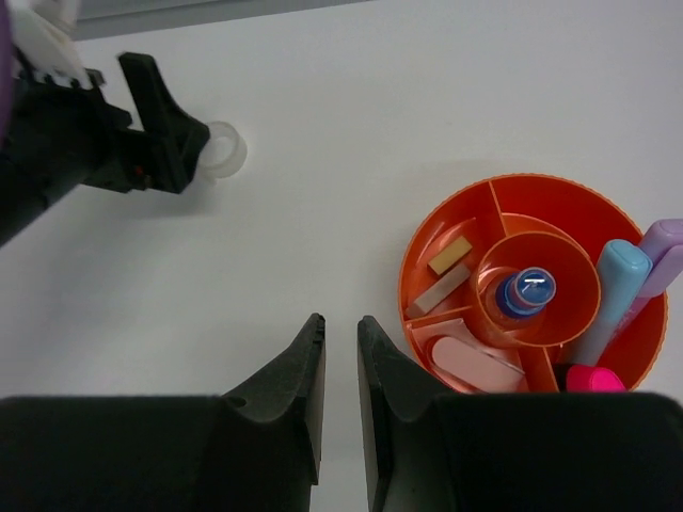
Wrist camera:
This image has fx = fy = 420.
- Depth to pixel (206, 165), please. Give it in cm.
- Depth: 38.6 cm.
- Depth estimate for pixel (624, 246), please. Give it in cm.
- About 20.7 cm.
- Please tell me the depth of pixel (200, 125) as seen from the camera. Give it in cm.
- 35.3 cm from the camera.
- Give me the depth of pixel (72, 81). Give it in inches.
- 10.0 in from the camera.
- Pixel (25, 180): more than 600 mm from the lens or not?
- no
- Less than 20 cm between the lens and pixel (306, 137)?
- no
